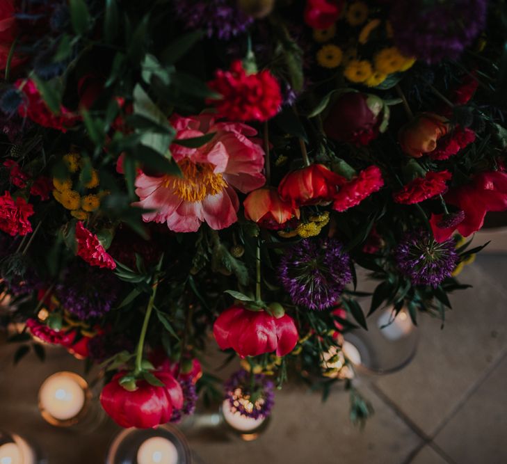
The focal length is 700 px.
Prompt: For my depth test, please say which of the purple allium @ (315, 272) and the crimson carnation @ (245, 94) is the farther object.
Response: The purple allium.

Prompt: What's the depth of point (352, 33) in this frame?
Response: 57.5 cm.

Prompt: Camera-to-point (4, 30) range?
Response: 57.6 cm.

Prompt: what's the real distance the crimson carnation @ (245, 94) to the purple allium @ (315, 272)
Response: 24.2 cm.

